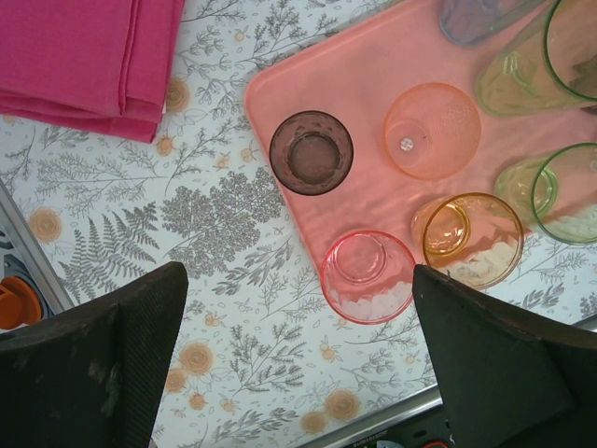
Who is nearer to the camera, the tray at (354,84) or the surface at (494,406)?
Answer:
The surface at (494,406).
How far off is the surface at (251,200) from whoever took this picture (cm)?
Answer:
Around 40.9 centimeters.
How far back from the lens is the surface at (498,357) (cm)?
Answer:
Around 8.4 centimeters.
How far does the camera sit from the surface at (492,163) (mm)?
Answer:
Around 383 millimeters.
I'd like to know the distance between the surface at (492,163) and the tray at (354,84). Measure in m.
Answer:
Around 0.168 meters.
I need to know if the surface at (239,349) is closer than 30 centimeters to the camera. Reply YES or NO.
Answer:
NO.
